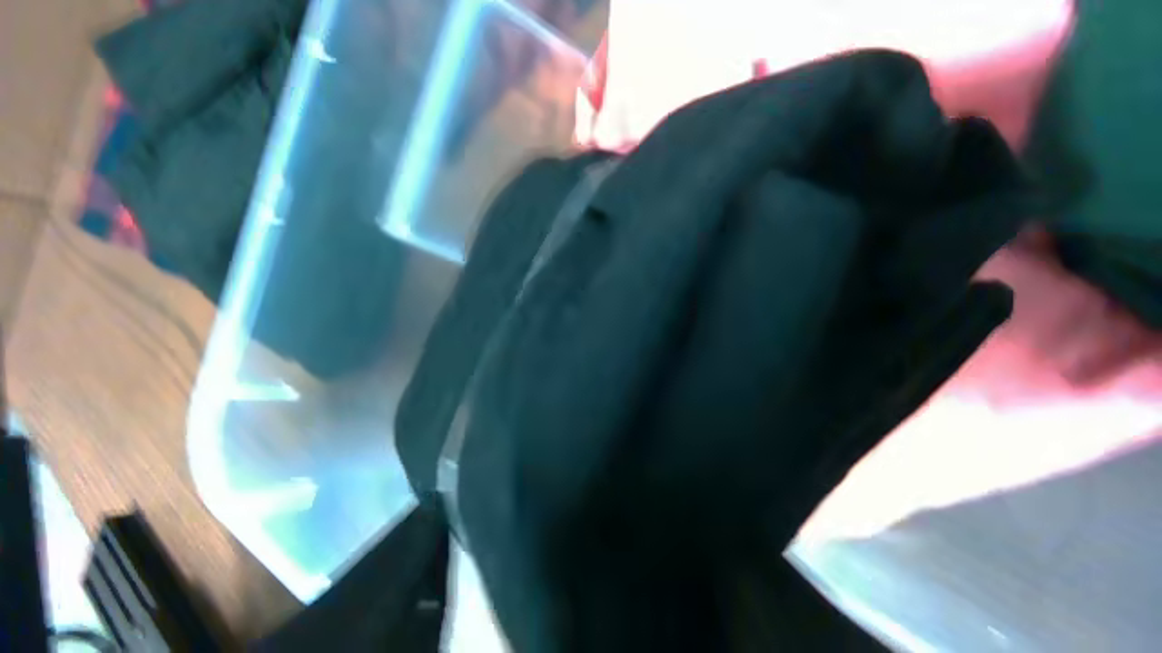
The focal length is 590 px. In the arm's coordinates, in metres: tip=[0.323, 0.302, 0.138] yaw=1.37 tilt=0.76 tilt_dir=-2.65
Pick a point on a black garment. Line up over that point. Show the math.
Black garment: at (716, 309)
Spot straight below the gripper: (574, 540)
Offset right in the image: about 0.027 m
Offset up in the image: about 0.034 m
Image right, in the arm's axes = (cos(yaw), sin(yaw)) = (cos(1.37), sin(1.37)) = (0.199, 0.980)
Image up, in the arm's axes = (-sin(yaw), cos(yaw)) = (-0.980, 0.199)
Move = offset right * image right + offset up * image up = 0.027 * (0.199, 0.980) + 0.034 * (-0.980, 0.199) = (-0.028, 0.033) m
Goal = tip + move = (0.323, 0.302) + (-0.028, 0.033) = (0.295, 0.335) m
Distance to move = sqrt((-0.028)^2 + 0.033^2) = 0.043 m
Already lined up (within 0.02 m)? 0.043 >= 0.02, so no
